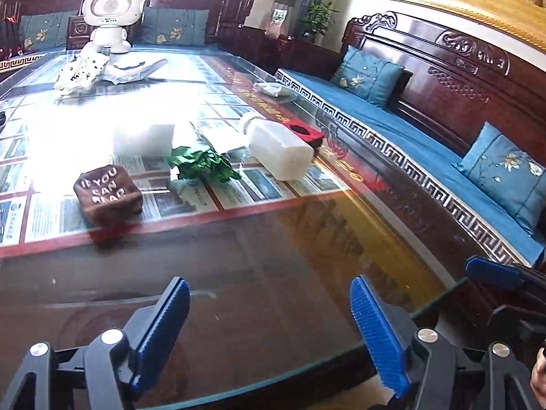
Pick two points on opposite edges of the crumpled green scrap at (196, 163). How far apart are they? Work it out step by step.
Actual size ≈ 7.4 cm
Opposite edges: (167, 161), (232, 167)
Size in the image = √((232 - 167)² + (167 - 161)²) = 65 px
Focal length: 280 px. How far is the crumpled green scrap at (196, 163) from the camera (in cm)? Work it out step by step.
Distance = focal length · actual size / size in the image = 280 · 7.4 / 65 = 31.9 cm
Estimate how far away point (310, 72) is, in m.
1.792
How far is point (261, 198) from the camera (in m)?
0.328
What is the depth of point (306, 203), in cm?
34.3
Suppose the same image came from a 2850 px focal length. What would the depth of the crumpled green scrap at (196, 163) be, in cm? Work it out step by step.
Distance = focal length · actual size / size in the image = 2850 · 7.4 / 65 = 324.5 cm
